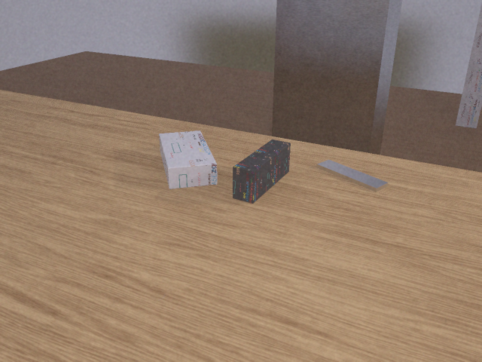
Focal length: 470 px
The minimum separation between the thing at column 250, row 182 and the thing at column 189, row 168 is 0.038 m.
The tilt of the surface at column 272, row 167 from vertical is 0 degrees.
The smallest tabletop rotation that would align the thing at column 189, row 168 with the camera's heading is 14 degrees.
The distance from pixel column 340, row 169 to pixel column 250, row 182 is 0.162 m.
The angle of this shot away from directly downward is 64 degrees.
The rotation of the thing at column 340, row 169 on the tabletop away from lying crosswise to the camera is 49 degrees.
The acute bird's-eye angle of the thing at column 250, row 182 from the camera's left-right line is 61 degrees.
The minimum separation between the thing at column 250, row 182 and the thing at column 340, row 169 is 0.045 m.
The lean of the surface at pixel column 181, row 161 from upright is 90 degrees.
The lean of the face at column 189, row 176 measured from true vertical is 0 degrees.
